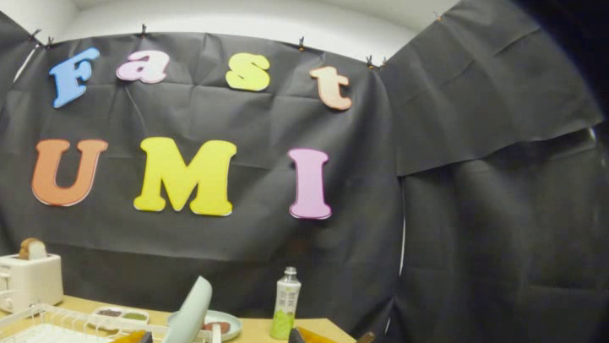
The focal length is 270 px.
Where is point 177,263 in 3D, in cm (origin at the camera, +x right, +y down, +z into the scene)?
(-40.7, 33.9, 76.9)

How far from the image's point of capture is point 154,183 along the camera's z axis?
0.825 metres

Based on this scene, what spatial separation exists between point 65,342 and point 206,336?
0.295 metres

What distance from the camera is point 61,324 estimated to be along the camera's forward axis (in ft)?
1.053

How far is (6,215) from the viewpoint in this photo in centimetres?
53.0

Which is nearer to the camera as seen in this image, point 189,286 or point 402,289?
point 189,286

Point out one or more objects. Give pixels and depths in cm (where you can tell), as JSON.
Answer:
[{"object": "green-labelled bottle", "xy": [285, 302], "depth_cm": 59.7}, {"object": "white dish rack", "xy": [48, 338], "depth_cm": 23.5}, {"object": "brown handle", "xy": [362, 340], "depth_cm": 28.6}, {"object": "pale green plate", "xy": [185, 330]}, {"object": "white toaster", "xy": [29, 279], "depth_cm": 33.0}]

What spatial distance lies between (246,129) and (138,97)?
45.2cm

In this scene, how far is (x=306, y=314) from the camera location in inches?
34.40

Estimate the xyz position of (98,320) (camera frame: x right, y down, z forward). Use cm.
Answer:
(-38.7, 32.2, 33.4)

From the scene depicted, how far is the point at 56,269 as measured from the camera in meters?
0.464

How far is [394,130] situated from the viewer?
4.092ft

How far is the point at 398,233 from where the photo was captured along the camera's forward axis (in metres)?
1.086

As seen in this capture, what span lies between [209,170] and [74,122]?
604 mm

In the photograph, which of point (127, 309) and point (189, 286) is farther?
point (189, 286)

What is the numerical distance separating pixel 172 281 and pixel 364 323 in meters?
0.783

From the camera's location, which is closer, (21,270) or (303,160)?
(21,270)

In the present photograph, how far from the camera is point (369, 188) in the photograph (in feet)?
3.646
